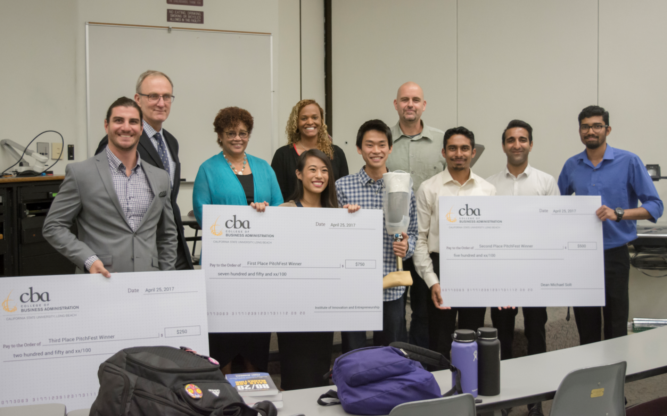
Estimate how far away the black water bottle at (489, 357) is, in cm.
169.4
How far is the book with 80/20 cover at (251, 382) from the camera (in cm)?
173.9
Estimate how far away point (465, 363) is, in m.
1.68
